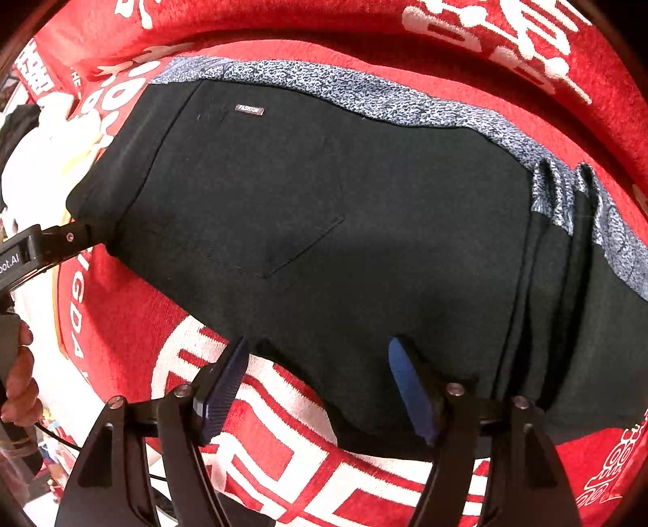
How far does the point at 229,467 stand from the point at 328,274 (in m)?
0.200

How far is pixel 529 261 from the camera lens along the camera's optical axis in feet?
0.323

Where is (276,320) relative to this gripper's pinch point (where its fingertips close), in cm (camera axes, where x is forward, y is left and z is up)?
(0.6, 2.4, 1.1)

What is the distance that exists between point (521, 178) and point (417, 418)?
0.467 feet

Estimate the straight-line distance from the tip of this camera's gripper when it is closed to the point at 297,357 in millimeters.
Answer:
16

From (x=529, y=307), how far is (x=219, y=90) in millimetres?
240

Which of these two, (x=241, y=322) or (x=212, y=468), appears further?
(x=212, y=468)

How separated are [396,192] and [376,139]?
0.039m

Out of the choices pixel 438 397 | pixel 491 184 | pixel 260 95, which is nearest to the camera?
pixel 438 397

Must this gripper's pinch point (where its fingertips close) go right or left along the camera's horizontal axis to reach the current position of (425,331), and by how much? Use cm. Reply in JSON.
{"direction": "right", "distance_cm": 5.3}

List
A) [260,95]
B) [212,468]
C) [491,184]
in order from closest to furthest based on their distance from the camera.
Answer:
[491,184] → [260,95] → [212,468]

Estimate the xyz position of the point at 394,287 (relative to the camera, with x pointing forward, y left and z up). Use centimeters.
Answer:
(12.2, -3.9, -0.6)

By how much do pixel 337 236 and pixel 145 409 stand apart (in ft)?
0.399

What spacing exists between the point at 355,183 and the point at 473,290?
8.6cm

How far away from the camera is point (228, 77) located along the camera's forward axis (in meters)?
0.129

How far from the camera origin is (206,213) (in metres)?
0.137

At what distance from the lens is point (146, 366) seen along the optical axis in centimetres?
15.7

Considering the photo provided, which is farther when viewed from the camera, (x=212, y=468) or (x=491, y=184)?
(x=212, y=468)

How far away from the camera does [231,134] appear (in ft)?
0.450

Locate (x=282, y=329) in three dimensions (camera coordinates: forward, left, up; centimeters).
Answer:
(13.4, 1.9, -3.0)

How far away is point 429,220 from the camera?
0.392ft

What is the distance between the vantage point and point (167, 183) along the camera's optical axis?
138mm

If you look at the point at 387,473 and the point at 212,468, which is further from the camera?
the point at 212,468

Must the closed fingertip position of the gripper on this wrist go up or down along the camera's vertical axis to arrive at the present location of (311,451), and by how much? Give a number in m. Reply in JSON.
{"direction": "down", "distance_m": 0.079}

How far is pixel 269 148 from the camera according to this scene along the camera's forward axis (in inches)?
5.39

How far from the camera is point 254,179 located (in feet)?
0.450

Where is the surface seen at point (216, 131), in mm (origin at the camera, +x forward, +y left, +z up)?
(137, 67, 96)
